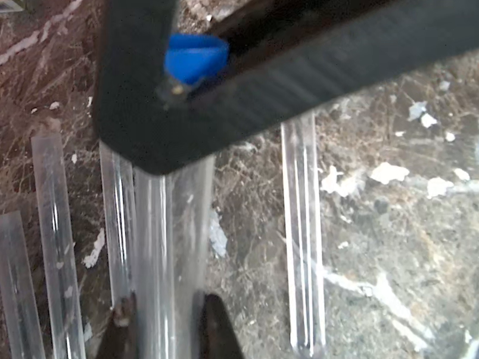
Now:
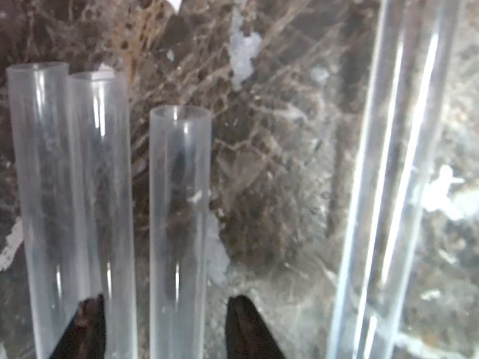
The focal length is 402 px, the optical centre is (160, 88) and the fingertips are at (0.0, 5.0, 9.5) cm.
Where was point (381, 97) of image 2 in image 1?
[290, 132]
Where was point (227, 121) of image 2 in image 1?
[216, 155]
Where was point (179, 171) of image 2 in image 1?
[193, 189]
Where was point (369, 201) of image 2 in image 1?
[295, 192]
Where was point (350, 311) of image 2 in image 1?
[299, 263]
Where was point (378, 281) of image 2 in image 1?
[310, 240]
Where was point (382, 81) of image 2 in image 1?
[288, 123]
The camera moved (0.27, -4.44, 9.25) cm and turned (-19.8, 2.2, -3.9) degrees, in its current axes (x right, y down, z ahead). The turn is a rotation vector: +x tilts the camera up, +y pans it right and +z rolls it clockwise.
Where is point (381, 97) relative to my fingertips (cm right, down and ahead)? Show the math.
Match in image 1: (290, 132)
Lens distortion: small
Corrected for the turn = (290, 132) rotated by (19.8, -2.2, 3.9) degrees = (277, 0)
Disparity in x = 277 - 381 = -104 px
Pixels from centre = 277 - 160 = 117 px
Depth = (focal length * move right - pixels from centre * move ahead) / disparity = (402 * 0.27 - 117 * 9.25) / (-104) = (108.54 - 1082.25) / (-104) = -973.71 / (-104) = 9.4 cm
Right of the camera = (x - centre x) * depth / focal length = (381 - 160) * 9.4 / 402 = 5.2 cm
Down from the camera = (y - centre y) * depth / focal length = (97 - 88) * 9.4 / 402 = 0.2 cm
From the fingertips = (right, down, depth) - fingertips = (5.2, 0.2, 9.4) - (0.0, 5.0, 9.5) = (5.2, -4.8, -0.1) cm
Would closing now pinch that exact spot? no
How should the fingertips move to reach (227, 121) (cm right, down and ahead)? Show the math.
Match in image 1: (216, 155)
Lens distortion: small
Corrected for the turn = (216, 155) rotated by (19.8, -2.2, 3.9) degrees = (200, 18)
Disparity in y = 18 - 121 = -103 px
Pixels from centre = 18 - 88 = -70 px
Depth = (focal length * move down - pixels from centre * move ahead) / disparity = (402 * (-4.44) - (-70) * 9.25) / (-103) = (-1784.88 - (-647.5)) / (-103) = -1137.38 / (-103) = 11.0 cm
Right of the camera = (x - centre x) * depth / focal length = (227 - 160) * 11.0 / 402 = 1.8 cm
Down from the camera = (y - centre y) * depth / focal length = (121 - 88) * 11.0 / 402 = 0.9 cm
From the fingertips = (right, down, depth) - fingertips = (1.8, 0.9, 11.0) - (0.0, 5.0, 9.5) = (1.8, -4.1, 1.5) cm
Would closing now pinch that exact spot? no
